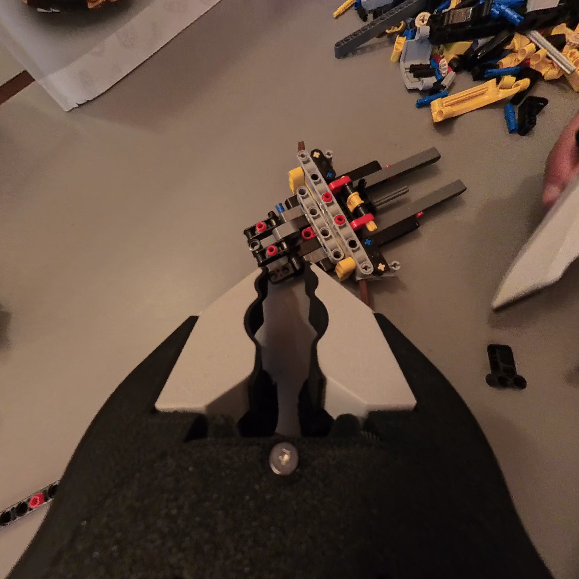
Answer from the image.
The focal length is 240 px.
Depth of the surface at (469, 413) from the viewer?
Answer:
0.062m.
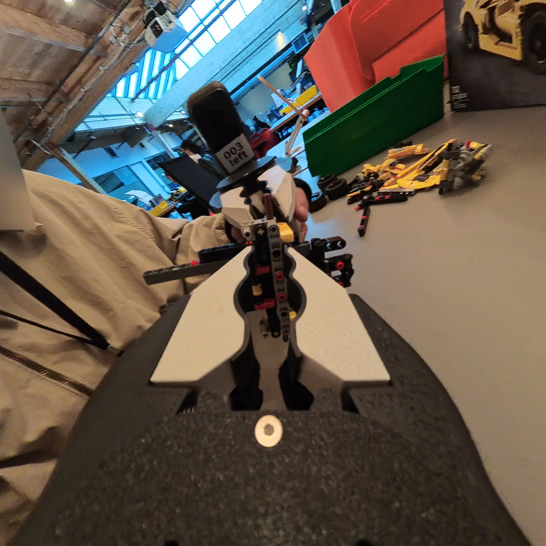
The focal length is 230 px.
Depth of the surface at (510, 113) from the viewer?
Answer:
0.347m.
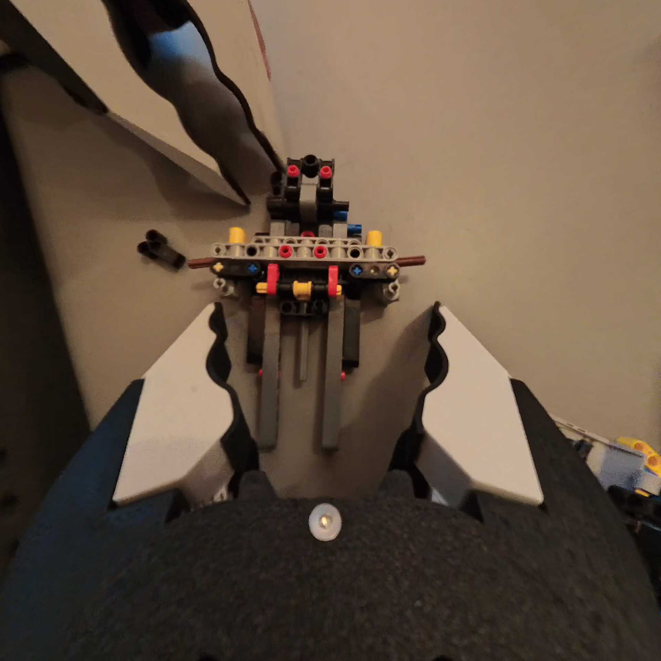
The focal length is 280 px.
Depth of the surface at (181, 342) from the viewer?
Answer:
0.101m.
